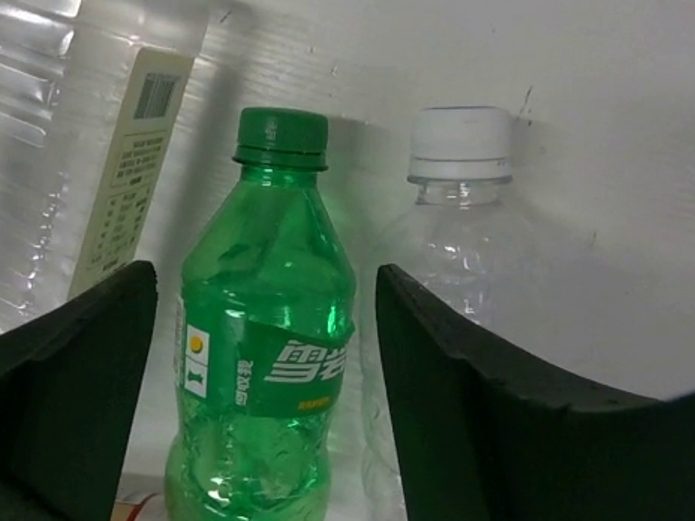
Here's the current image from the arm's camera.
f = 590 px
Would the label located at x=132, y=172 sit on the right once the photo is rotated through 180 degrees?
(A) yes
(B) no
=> (A) yes
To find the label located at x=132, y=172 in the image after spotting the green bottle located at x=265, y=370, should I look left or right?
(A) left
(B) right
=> (A) left
